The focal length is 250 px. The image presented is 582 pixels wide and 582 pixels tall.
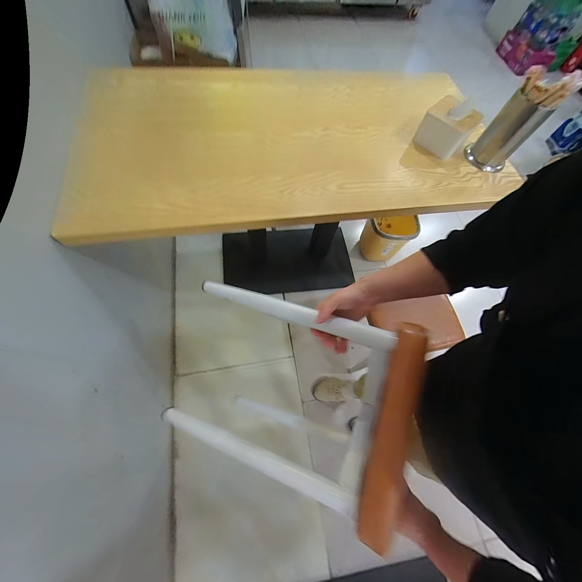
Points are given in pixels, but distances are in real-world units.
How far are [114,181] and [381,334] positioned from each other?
2.317ft

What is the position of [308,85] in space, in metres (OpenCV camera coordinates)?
(0.053, -0.634, 0.774)

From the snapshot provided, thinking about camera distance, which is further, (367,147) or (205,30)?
(205,30)

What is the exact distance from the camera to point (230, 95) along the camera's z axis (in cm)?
74.6

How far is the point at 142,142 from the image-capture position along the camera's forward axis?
2.208 ft

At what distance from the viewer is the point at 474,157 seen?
0.707 meters

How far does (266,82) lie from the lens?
77.5 centimetres

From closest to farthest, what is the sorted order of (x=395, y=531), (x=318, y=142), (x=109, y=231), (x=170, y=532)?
(x=395, y=531)
(x=109, y=231)
(x=318, y=142)
(x=170, y=532)

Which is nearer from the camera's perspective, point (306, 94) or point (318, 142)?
point (318, 142)

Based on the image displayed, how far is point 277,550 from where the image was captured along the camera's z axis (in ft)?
3.037

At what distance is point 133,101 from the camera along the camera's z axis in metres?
0.715

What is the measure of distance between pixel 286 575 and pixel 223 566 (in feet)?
0.744

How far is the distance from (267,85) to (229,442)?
967 millimetres

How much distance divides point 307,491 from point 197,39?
1604 mm

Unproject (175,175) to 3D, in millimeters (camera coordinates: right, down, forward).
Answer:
(-289, -288, 627)

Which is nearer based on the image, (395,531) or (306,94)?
(395,531)

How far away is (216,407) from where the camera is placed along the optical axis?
106.3 cm

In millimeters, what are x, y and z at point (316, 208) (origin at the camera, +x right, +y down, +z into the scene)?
(62, -199, 602)

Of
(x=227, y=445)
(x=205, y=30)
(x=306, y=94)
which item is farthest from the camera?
(x=205, y=30)

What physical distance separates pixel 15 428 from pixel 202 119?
2.879 ft

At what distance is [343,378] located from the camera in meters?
1.119

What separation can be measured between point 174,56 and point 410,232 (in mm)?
1309

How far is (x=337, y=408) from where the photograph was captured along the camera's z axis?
1.085 meters
